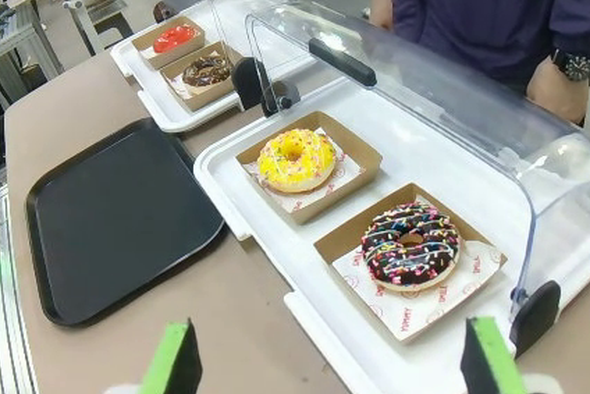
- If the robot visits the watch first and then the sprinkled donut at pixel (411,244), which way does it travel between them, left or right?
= left
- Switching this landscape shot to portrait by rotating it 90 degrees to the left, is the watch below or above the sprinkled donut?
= above
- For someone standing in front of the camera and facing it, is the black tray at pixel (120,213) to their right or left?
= right
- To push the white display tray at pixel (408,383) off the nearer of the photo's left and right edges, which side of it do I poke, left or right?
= left
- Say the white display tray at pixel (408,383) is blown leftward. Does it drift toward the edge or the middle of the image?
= the middle
